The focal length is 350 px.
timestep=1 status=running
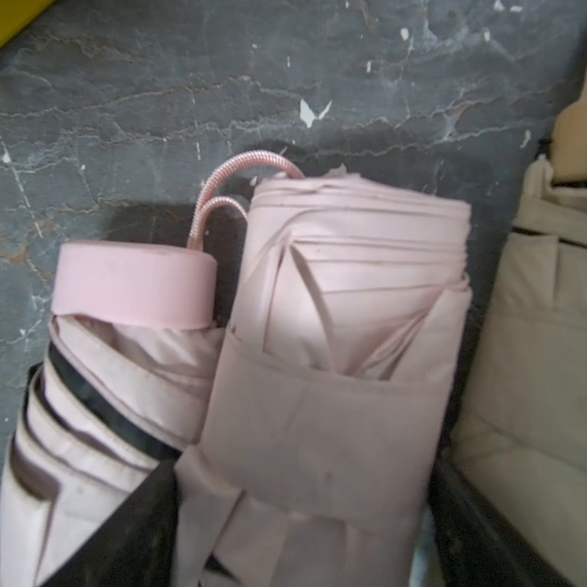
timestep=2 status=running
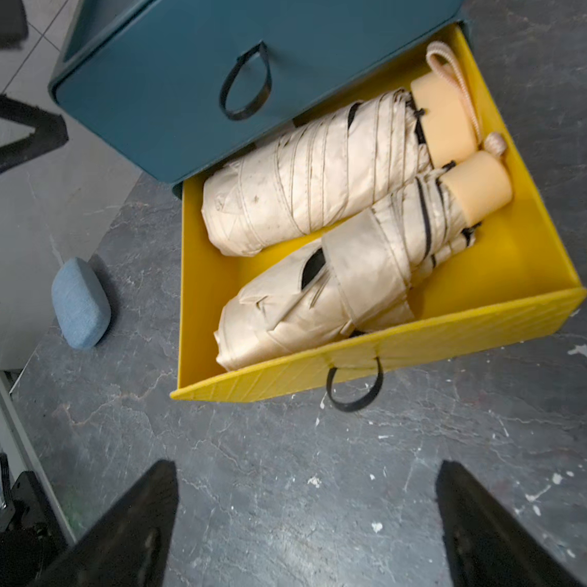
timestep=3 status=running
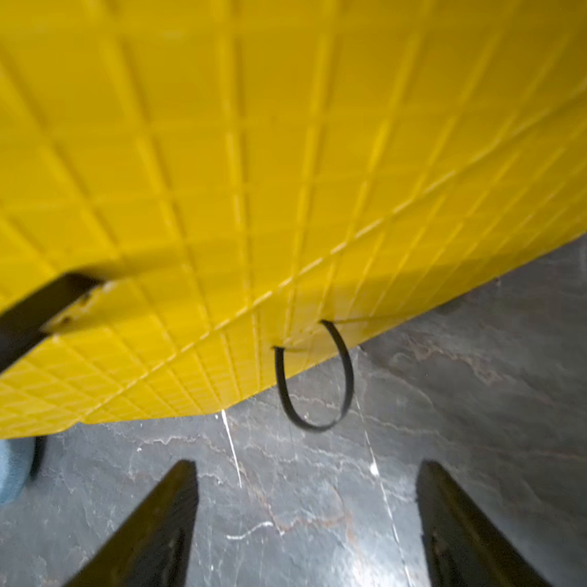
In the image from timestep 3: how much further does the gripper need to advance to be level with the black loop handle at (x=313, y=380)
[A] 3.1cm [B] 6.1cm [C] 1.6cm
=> [B] 6.1cm
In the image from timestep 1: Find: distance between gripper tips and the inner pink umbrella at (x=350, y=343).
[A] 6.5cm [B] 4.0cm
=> [B] 4.0cm
